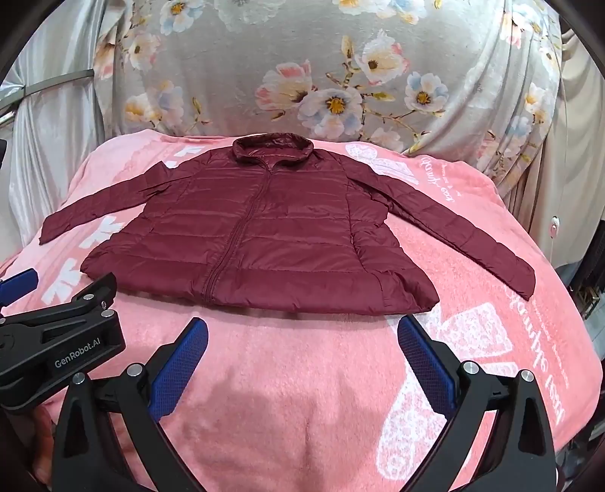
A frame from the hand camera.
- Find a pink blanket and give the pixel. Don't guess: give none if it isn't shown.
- (302, 397)
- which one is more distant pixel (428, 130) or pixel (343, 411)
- pixel (428, 130)
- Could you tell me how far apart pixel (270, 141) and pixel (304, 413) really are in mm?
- roughly 658 mm
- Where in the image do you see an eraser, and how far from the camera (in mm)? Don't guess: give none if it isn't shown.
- none
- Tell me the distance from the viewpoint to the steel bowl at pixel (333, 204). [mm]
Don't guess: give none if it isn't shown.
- none
